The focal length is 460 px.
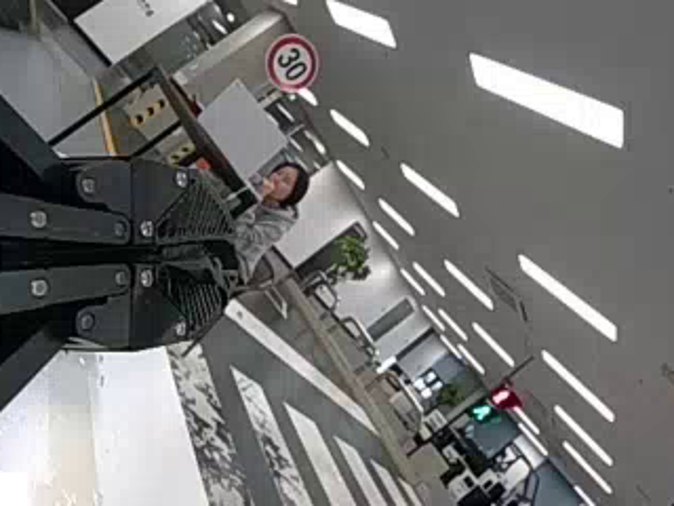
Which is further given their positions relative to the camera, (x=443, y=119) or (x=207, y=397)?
(x=443, y=119)

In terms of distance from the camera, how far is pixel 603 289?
12.008 feet

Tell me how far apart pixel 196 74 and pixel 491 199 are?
4085 millimetres

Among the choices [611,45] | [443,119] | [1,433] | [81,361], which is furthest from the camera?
[443,119]

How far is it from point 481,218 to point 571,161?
1993mm

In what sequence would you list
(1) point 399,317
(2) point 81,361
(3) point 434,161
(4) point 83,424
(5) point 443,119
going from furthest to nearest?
(1) point 399,317
(3) point 434,161
(5) point 443,119
(2) point 81,361
(4) point 83,424

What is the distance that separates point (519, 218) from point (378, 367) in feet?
14.11

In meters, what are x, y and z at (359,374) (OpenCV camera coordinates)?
(0.383, 2.020, 7.635)

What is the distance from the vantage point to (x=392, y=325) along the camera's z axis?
25.973 feet

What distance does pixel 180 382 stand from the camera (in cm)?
252.7

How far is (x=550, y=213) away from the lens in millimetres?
3623

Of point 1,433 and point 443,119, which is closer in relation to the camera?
point 1,433

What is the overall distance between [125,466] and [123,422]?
0.06 metres

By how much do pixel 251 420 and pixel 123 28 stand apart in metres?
6.17

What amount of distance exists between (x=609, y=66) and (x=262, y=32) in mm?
5081

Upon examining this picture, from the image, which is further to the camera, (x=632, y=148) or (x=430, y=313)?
(x=430, y=313)

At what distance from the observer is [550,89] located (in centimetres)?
261.3

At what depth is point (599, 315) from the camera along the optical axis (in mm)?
3965

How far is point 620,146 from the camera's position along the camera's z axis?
245.3cm

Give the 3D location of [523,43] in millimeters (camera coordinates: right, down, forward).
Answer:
(1129, -1273, 2659)

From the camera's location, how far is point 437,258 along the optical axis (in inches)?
290.65

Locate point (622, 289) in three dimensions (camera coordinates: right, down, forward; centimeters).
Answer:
(226.3, 29.4, 342.1)

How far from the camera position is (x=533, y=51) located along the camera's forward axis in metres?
2.62
